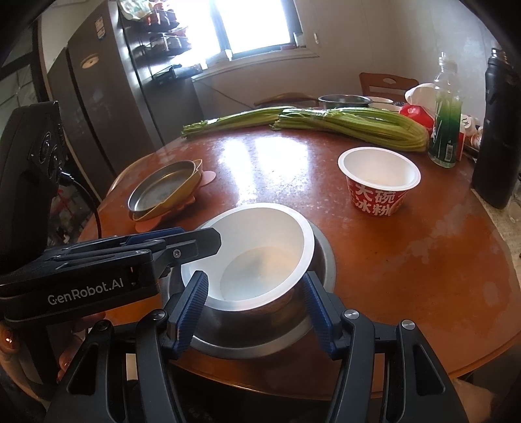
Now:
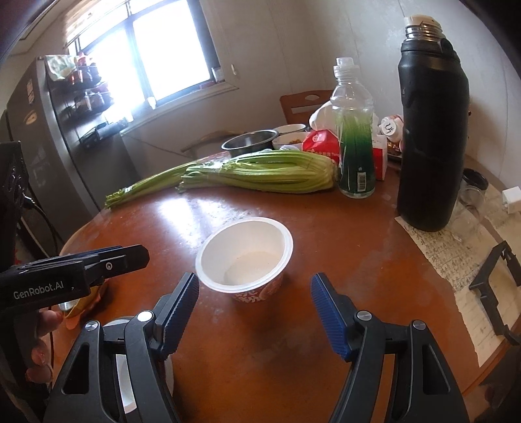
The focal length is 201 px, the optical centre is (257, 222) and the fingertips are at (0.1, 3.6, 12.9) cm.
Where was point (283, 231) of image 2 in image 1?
[408, 161]
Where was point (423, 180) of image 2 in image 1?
[495, 161]
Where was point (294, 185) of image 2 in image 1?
[393, 141]
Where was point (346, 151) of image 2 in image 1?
[441, 124]
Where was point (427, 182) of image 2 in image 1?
[498, 163]
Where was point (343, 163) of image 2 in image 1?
[437, 134]
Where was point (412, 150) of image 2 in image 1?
[491, 136]
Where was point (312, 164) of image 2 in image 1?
[412, 127]
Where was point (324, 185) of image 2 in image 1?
[418, 147]
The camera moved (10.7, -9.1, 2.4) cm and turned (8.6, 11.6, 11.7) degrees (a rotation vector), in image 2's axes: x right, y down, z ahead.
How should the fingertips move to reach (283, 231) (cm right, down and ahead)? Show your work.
In image 1: (408, 161)
Lens distortion: too large to triangulate
Depth by eye ≈ 22.1 cm
Right of the camera = (x - centre x) × depth / focal length = (283 - 257) × 22.1 / 201 = 2.9 cm
Down from the camera = (y - centre y) × depth / focal length = (231 - 222) × 22.1 / 201 = 1.0 cm
Offset = (right, down, depth) - fingertips = (2.9, 1.0, 22.1) - (0.1, 3.6, 12.9) = (2.8, -2.6, 9.2) cm
If I closed now, would that point be between the fingertips? no
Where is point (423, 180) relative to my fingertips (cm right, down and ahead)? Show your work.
In image 1: (495, 161)
Lens distortion: too large to triangulate
Depth by eye ≈ 19.0 cm
Right of the camera ≈ 21.6 cm
Down from the camera ≈ -5.5 cm
Offset = (right, down, depth) - fingertips = (21.6, -5.5, 19.0) - (0.1, 3.6, 12.9) = (21.5, -9.1, 6.1) cm
If I closed now, would that point be between the fingertips? no
